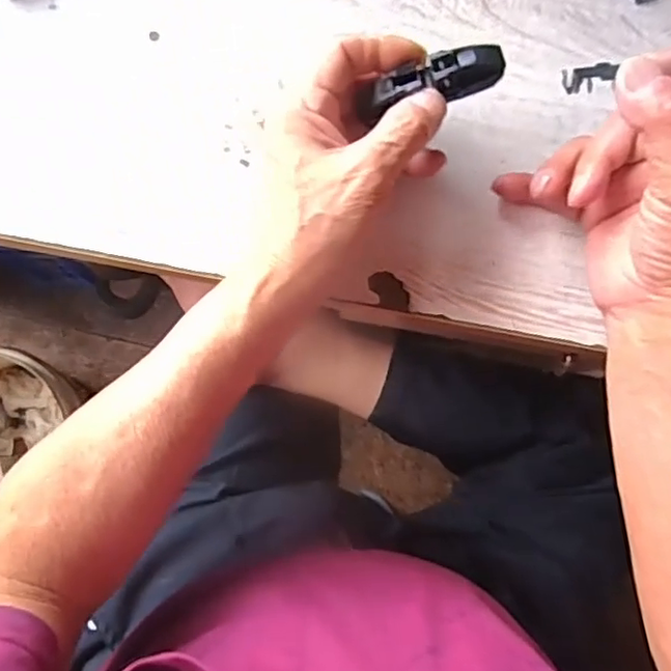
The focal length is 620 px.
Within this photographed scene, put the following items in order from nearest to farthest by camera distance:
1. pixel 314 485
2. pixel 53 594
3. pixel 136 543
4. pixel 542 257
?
1. pixel 53 594
2. pixel 136 543
3. pixel 542 257
4. pixel 314 485

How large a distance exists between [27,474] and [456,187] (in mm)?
290

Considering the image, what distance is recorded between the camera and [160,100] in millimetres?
373

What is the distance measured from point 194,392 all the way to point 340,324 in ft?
0.806

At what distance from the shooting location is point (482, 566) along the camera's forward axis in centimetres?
53.8

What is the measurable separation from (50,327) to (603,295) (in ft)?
3.153

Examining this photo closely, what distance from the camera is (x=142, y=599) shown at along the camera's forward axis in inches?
17.37

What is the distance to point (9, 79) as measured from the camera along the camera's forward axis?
361 millimetres

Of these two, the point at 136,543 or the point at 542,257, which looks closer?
the point at 136,543

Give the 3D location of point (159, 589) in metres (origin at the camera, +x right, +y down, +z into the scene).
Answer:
(-0.134, 0.189, 0.446)

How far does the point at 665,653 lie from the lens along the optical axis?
0.341m

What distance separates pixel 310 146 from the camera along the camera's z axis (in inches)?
11.67

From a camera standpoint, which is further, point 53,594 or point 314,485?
point 314,485

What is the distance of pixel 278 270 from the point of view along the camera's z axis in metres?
0.298

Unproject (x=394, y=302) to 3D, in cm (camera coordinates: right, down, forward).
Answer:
(3.1, -1.9, 37.4)

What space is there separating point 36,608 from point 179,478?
0.305 feet

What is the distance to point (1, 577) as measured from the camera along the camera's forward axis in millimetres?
279

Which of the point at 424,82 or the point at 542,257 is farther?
the point at 542,257

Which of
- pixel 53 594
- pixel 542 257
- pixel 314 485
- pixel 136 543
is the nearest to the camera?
pixel 53 594

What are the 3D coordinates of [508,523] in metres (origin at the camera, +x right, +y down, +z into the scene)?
(0.140, 0.159, 0.553)

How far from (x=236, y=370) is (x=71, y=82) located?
216mm

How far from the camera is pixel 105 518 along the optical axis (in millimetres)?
299

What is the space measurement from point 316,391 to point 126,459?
27.3cm
